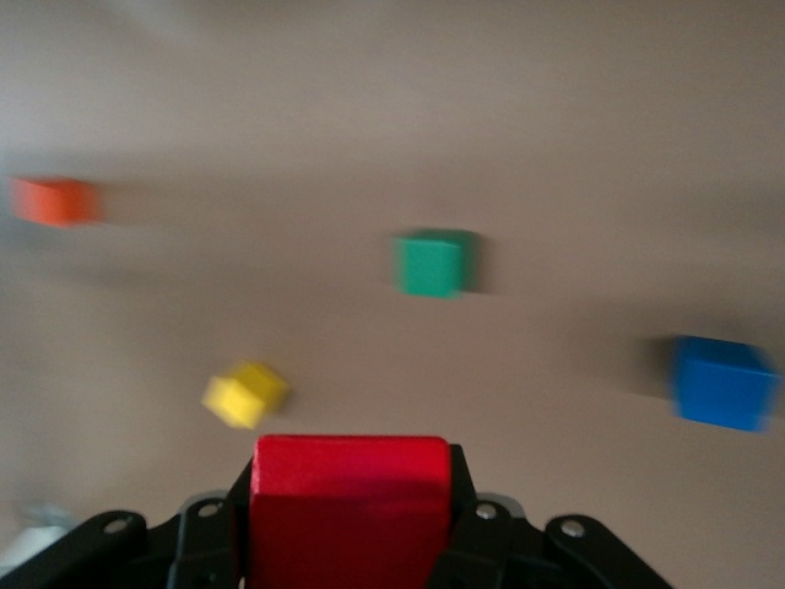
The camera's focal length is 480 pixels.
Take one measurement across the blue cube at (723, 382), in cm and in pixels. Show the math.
Real span ≈ 6.4 cm
Opposite edges: (717, 423), (730, 342)
Apparent span = √((730 - 717)² + (423 - 342)²) = 82 px
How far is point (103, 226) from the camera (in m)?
0.663
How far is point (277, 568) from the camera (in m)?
0.114
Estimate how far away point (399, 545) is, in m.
0.116
